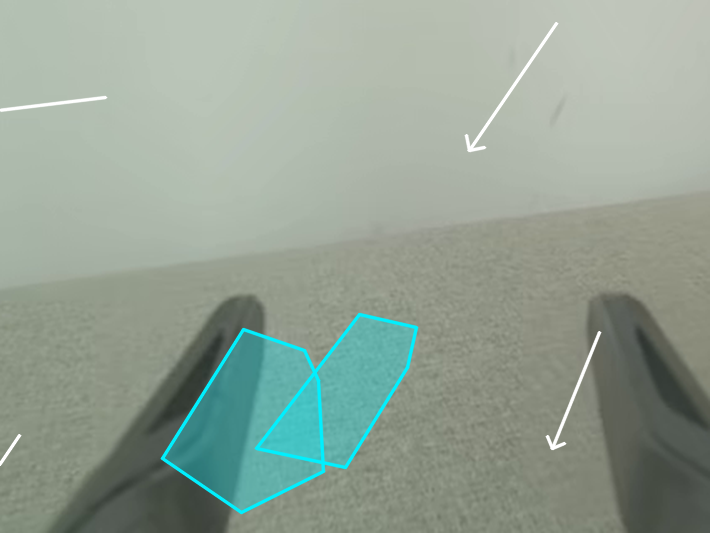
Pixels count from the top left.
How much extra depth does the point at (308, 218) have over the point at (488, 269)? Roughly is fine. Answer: The depth of the point at (308, 218) minus the depth of the point at (488, 269) comes out to 188 mm.
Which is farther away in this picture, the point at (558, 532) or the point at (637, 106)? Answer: Between the point at (558, 532) and the point at (637, 106), the one lying at greater depth is the point at (637, 106).
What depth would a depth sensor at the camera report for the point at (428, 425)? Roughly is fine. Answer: The distance from the camera to the point at (428, 425) is 210 mm.
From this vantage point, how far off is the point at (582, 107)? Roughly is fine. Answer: The range from the camera to the point at (582, 107) is 500 mm.
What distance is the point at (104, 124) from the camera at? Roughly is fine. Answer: The depth of the point at (104, 124) is 440 mm.
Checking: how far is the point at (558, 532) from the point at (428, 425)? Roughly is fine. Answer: distance from the point at (558, 532) to the point at (428, 425) is roughly 48 mm
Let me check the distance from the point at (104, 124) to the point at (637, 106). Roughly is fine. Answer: Straight-line distance, the point at (104, 124) to the point at (637, 106): 321 mm.
